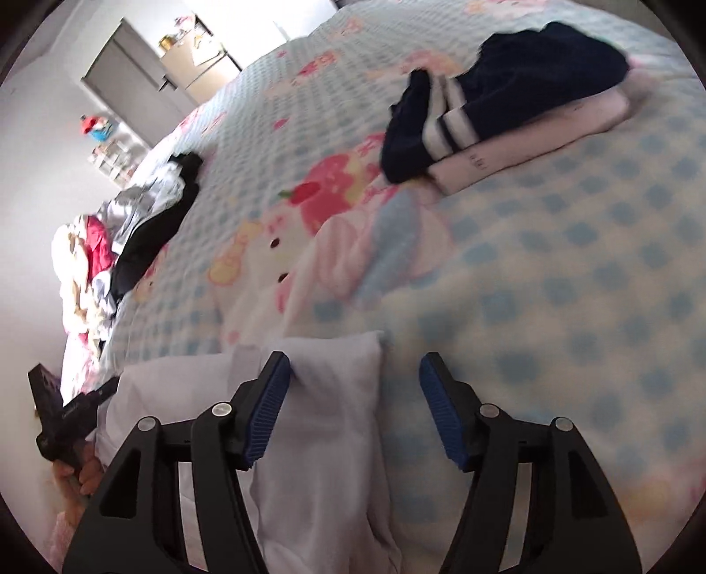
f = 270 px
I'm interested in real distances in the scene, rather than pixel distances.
The point at (378, 146) and the point at (388, 387) are 20.6cm apart.
The point at (380, 466) is at a depth of 9.3cm.
The depth of the point at (459, 421) is 6.7cm.
The point at (461, 491) is at a depth of 7.4cm.
